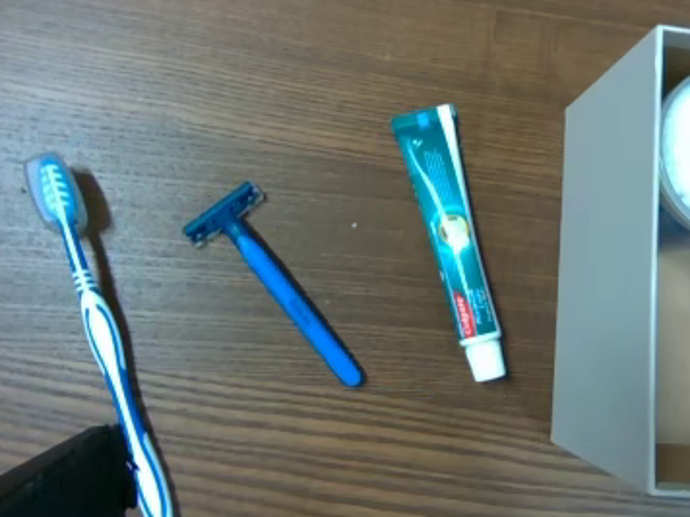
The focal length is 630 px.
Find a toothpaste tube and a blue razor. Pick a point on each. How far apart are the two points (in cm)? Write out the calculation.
Toothpaste tube: at (423, 128), depth ≈ 33.1 cm
Blue razor: at (221, 217), depth ≈ 30.6 cm
Offset in the image plane ≈ 10.8 cm
Depth offset = 33.1 - 30.6 = 2.5 cm
Distance = sqrt(offset in the image plane^2 + depth offset^2) = sqrt(10.8^2 + 2.5^2) = 11.1 cm
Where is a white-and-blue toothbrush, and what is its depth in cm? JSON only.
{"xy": [53, 186], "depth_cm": 28.5}
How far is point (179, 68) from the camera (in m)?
0.33
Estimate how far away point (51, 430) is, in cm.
29.1
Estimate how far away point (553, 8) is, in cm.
36.4
